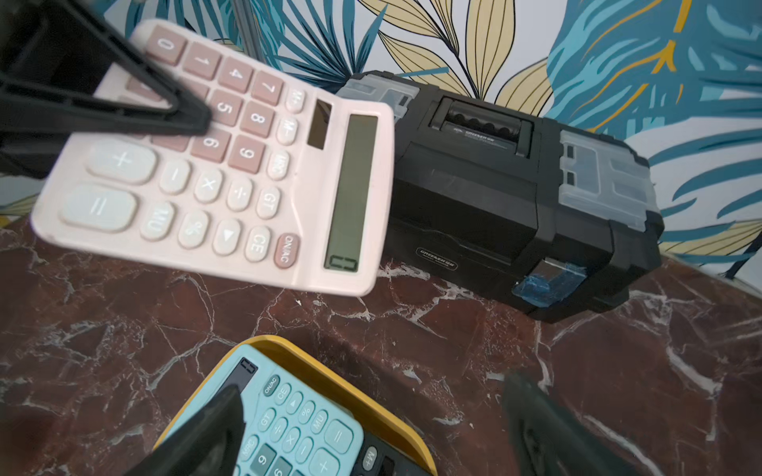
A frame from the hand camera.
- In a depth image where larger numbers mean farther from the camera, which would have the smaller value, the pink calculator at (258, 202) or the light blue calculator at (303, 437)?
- the pink calculator
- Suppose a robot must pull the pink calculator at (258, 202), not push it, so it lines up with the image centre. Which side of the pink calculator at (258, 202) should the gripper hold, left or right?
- right
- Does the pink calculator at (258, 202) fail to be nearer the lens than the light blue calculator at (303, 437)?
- no
